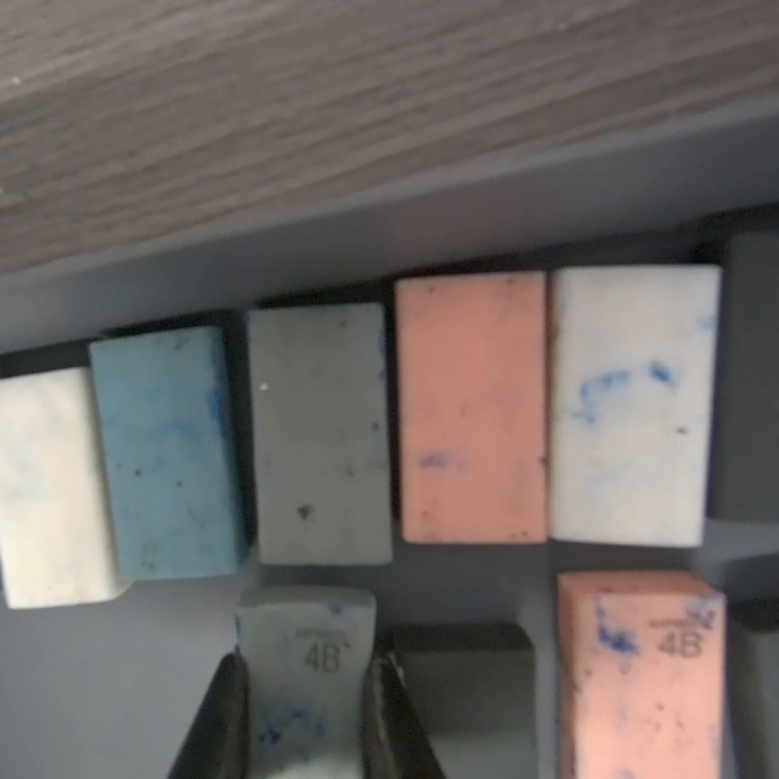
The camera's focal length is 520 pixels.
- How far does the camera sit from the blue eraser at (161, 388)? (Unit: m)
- 0.097 m
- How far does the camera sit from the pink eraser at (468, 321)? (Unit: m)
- 0.088 m
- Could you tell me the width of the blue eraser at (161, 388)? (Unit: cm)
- 2.6 cm
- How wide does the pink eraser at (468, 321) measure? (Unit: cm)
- 2.5 cm
